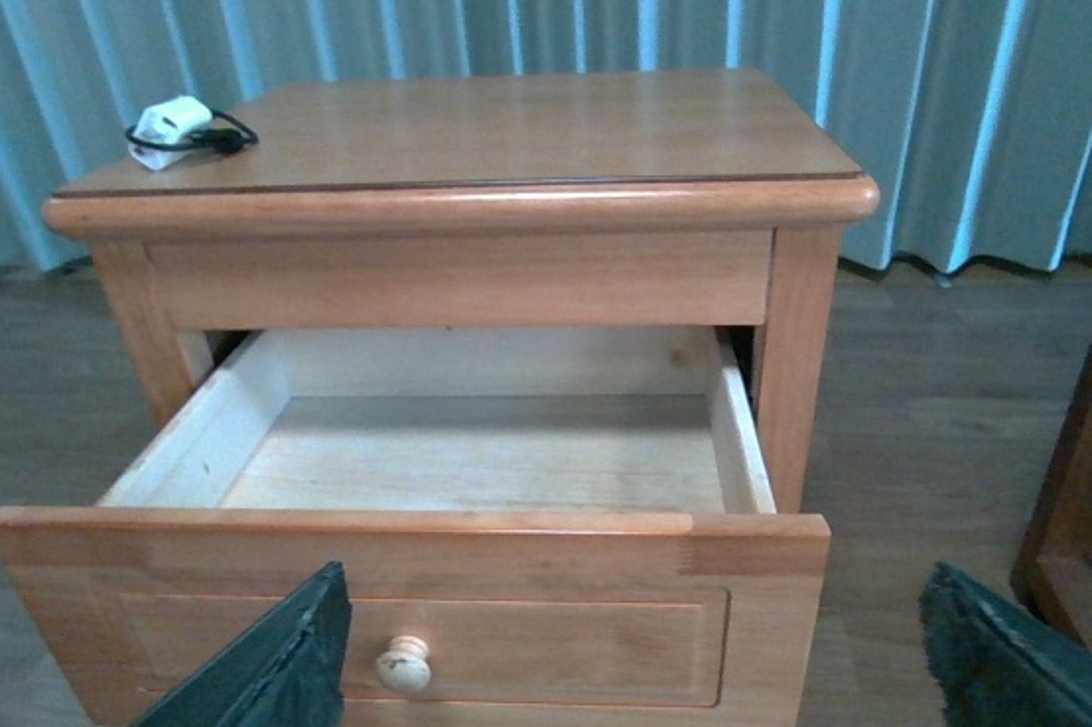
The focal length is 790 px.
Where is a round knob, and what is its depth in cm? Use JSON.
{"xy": [405, 672], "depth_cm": 34.7}
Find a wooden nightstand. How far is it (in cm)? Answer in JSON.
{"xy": [483, 406], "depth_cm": 60.9}
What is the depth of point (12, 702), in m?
0.76
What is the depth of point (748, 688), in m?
0.37
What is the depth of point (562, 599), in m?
0.34
